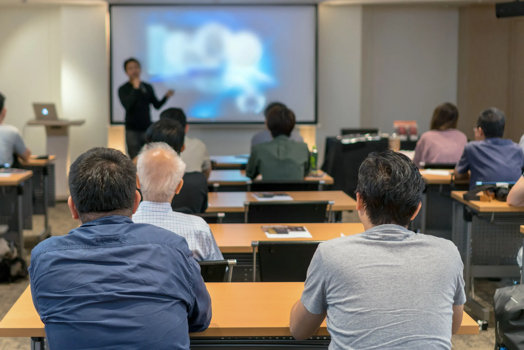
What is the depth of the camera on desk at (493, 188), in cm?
373.6
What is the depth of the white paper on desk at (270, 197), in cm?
374.4
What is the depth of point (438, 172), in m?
4.832
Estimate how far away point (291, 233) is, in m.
2.877
